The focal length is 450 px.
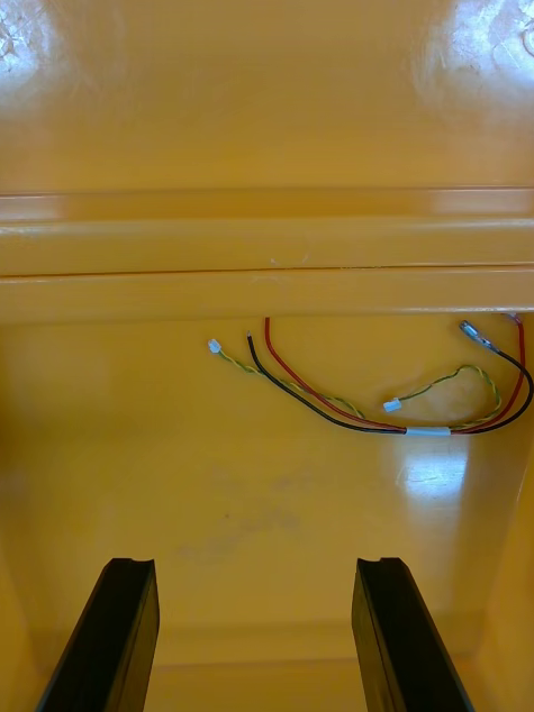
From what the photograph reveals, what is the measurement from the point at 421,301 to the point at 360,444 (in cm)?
11.6

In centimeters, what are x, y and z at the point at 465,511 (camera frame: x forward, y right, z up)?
(25.9, 11.6, -9.1)

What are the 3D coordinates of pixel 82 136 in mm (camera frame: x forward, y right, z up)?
(171, -72, 86)

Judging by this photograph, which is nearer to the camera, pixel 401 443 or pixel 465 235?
pixel 465 235

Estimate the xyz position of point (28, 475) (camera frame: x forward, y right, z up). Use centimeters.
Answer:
(23.0, -12.6, -6.3)

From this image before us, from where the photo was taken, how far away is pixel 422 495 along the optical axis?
25.2cm

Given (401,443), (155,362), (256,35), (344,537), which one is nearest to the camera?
(256,35)

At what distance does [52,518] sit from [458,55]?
0.951 feet

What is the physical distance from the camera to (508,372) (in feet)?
0.733

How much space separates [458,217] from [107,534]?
236 mm

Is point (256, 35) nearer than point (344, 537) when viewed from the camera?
Yes

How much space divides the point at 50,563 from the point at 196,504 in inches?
3.80

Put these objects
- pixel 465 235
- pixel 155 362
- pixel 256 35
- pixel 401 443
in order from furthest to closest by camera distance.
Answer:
pixel 401 443 → pixel 155 362 → pixel 256 35 → pixel 465 235

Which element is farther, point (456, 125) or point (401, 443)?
point (401, 443)

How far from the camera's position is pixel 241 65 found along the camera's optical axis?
165mm

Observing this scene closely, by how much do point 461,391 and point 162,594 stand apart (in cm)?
21.2

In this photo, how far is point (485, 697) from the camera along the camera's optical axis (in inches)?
11.47

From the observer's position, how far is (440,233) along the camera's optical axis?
0.129 meters

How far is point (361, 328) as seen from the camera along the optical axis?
21.0 cm

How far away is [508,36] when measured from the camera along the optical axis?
0.167 metres

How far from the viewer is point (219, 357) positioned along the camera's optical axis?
0.692 ft

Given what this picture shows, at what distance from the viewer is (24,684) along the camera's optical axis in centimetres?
27.4
